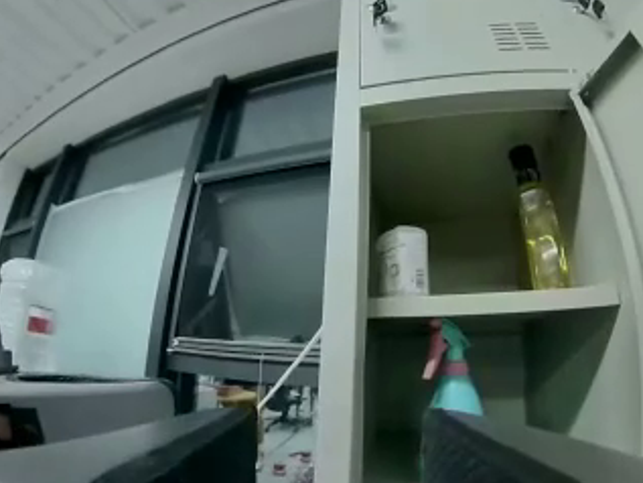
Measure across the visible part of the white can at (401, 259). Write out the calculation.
Actual size ~ 7.8 cm
Endpoints: (400, 226), (404, 294)
Size in the image = sqrt((404 - 400)**2 + (294 - 226)**2) = 68 px
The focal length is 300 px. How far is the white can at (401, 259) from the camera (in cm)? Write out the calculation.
Distance = focal length * actual size / size in the image = 300 * 7.8 / 68 = 34.4 cm
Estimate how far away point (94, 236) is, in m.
1.656
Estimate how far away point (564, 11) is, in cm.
29.6
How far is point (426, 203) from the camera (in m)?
0.572
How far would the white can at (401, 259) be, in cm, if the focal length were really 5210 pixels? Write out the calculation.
Distance = focal length * actual size / size in the image = 5210 * 7.8 / 68 = 597.6 cm
